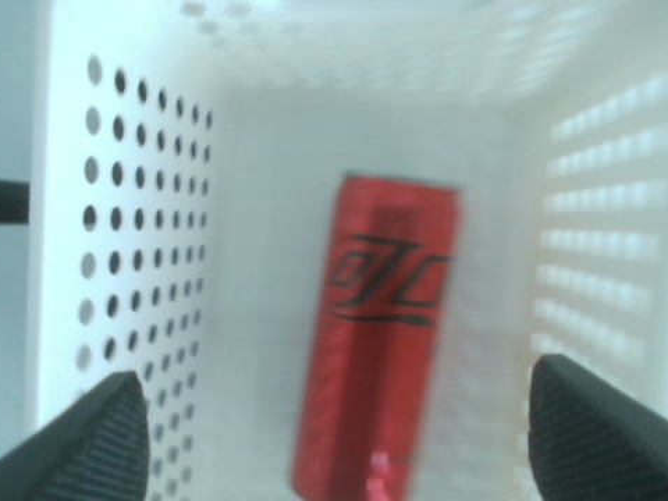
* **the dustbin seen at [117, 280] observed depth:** 21 cm
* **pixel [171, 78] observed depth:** 23 cm
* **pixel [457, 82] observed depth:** 25 cm
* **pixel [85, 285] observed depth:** 19 cm
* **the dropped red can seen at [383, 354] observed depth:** 22 cm
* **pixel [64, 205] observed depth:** 17 cm
